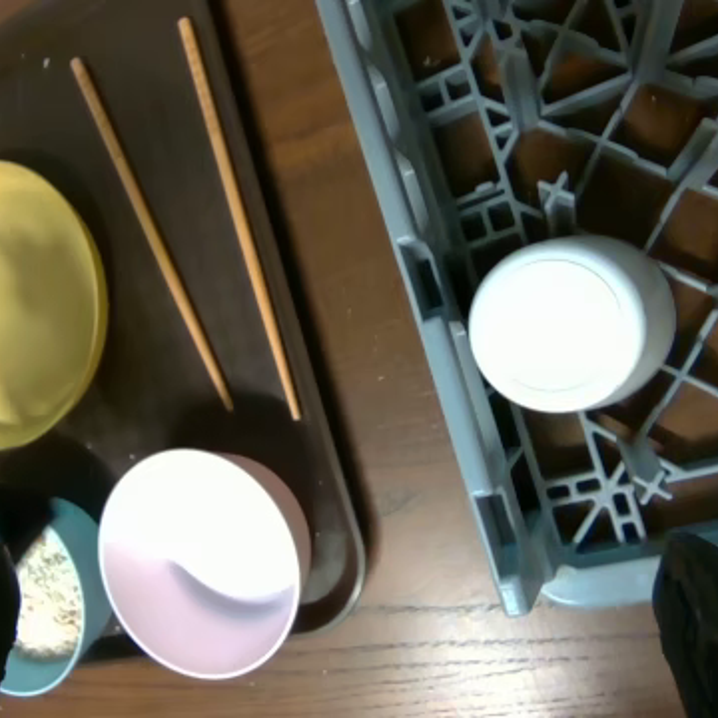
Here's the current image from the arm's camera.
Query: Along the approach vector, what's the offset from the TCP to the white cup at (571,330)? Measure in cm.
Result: The white cup at (571,330): 12.4 cm.
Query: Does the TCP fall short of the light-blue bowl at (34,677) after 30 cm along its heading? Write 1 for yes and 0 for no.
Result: 0
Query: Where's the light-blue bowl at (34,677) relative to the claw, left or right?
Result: Left, that's it.
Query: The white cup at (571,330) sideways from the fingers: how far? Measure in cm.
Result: 8.0 cm to the right to line up with the white cup at (571,330).
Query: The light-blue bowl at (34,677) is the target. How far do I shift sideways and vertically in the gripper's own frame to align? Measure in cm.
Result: To center the light-blue bowl at (34,677) on the tool axis, the gripper moves 17.7 cm to the left and 26.9 cm down.
